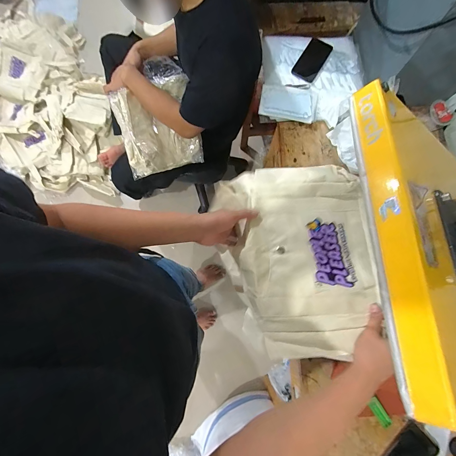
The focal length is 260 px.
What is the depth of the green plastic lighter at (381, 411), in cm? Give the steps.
Opposite edges: (371, 398), (389, 426)
Real size across the view ≈ 7.6 cm
Apparent size = √((389 − 371)² + (426 − 398)²) = 33 px
Distance from the camera = focal length × real size ÷ apparent size = 260 × 7.6 ÷ 33 = 59.9 cm
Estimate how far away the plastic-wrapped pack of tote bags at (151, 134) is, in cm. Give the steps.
Opposite edges: (145, 61), (174, 168)
Real size across the view ≈ 37.8 cm
Apparent size = √((174 − 145)² + (168 − 61)²) = 111 px
Distance from the camera = focal length × real size ÷ apparent size = 260 × 37.8 ÷ 111 = 88.5 cm
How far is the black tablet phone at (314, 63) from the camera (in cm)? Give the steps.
Opposite edges: (323, 41), (300, 78)
Real size across the view ≈ 13.9 cm
Apparent size = √((323 − 300)² + (78 − 41)²) = 44 px
Distance from the camera = focal length × real size ÷ apparent size = 260 × 13.9 ÷ 44 = 82.1 cm
